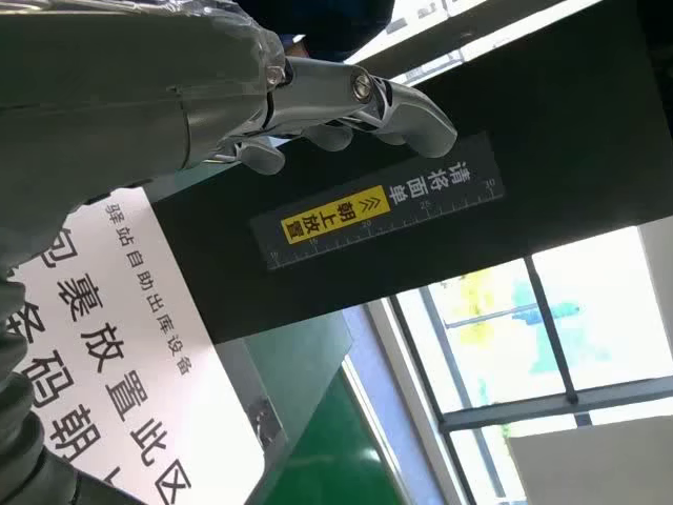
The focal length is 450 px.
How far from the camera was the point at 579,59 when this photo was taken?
0.979 ft

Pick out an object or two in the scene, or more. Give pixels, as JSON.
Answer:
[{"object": "windows", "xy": [562, 325]}]

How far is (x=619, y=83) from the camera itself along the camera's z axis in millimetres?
295

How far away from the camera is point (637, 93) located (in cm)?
29.3

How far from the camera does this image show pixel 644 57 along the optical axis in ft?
0.943
